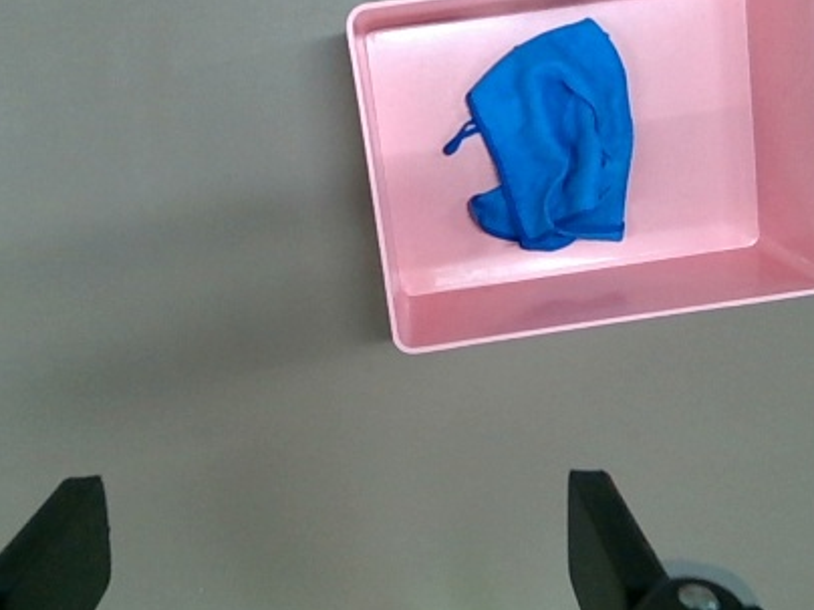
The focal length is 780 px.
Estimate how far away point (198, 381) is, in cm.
64.6
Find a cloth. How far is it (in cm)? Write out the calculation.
Pixel: (553, 105)
Edges: (524, 42), (555, 247)
Apparent size = √((555 - 524)² + (247 - 42)²) = 207 px
Physical size ≈ 15.9 cm
Distance from the camera = focal length · physical size / apparent size = 780 · 15.9 / 207 = 59.9 cm
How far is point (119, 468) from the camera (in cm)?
65.8
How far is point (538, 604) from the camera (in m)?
0.693
